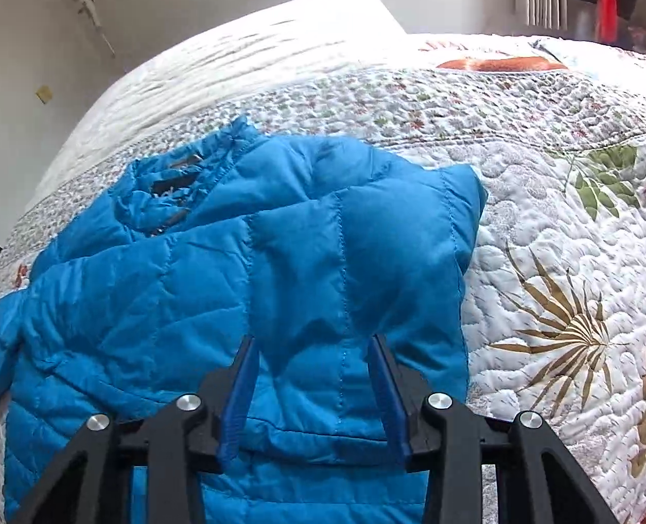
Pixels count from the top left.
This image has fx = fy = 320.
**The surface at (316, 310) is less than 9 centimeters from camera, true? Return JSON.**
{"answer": false}

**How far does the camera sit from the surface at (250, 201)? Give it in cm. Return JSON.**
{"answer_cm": 23.4}

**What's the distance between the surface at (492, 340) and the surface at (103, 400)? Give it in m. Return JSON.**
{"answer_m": 0.258}

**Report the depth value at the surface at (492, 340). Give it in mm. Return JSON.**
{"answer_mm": 157}

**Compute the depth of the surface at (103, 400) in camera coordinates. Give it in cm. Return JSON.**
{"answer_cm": 16.9}

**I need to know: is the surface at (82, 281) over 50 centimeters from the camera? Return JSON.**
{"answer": false}

